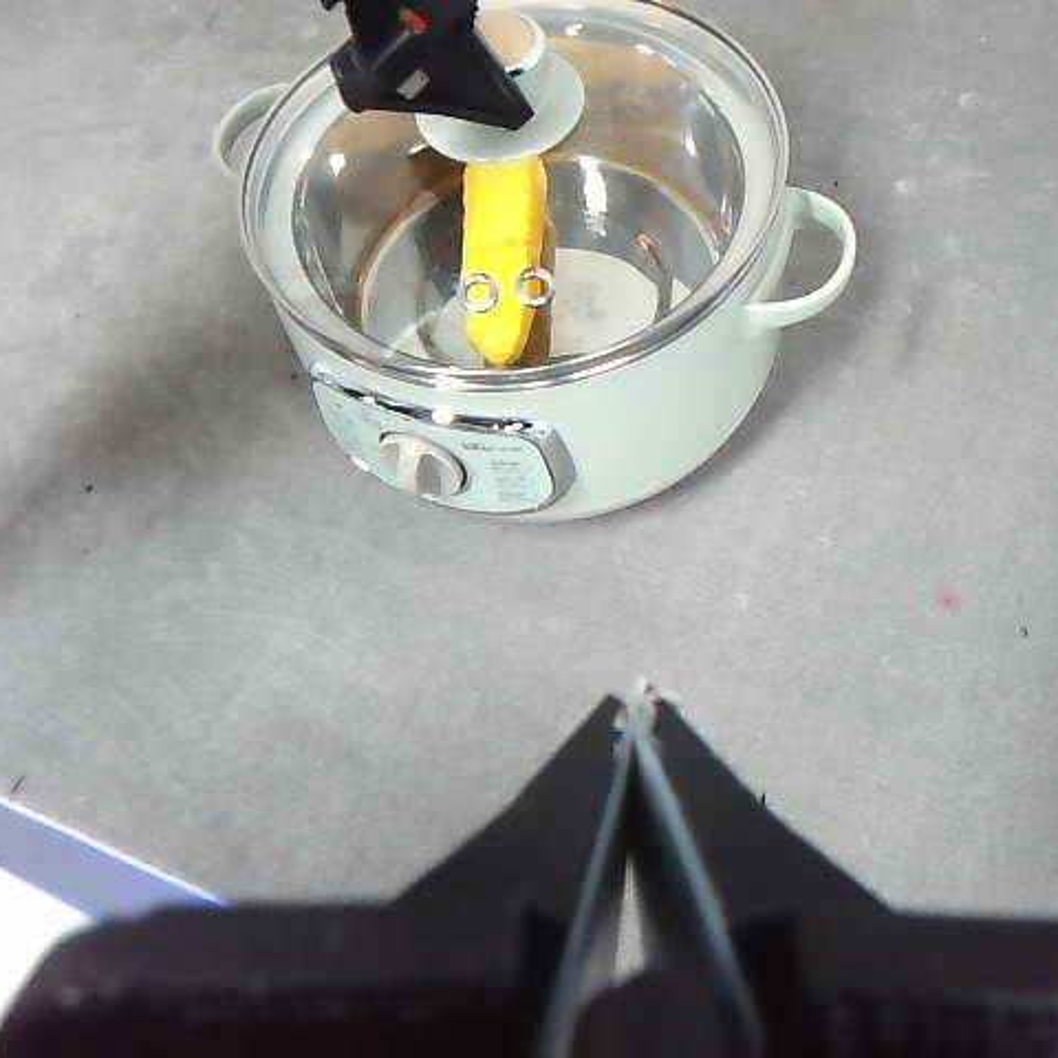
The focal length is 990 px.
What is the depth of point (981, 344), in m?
0.54
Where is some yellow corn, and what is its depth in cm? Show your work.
Location: (505, 192)
Edge pixels: (463, 261), (541, 261)
Size in the image = 541 − 463 = 78 px
Real size ≈ 3.6 cm
Depth = focal length × real size ÷ size in the image = 990 × 3.6 ÷ 78 = 45.7 cm
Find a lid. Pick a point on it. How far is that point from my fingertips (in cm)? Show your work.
Where the fingertips would meet: pixel (651, 764), depth ≈ 12.3 cm
Lid: pixel (666, 175), depth ≈ 49.0 cm
Forward = object depth − fingertip depth = 49.0 − 12.3 = 36.7 cm
Right of the fingertips ≈ 1.0 cm
Down from the fingertips ≈ -20.2 cm
Total distance = √(forward² + right² + down²) = √(36.7² + 1.0² + (-20.2)²) = 41.9 cm
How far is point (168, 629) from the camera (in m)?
0.50
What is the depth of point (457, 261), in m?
0.53
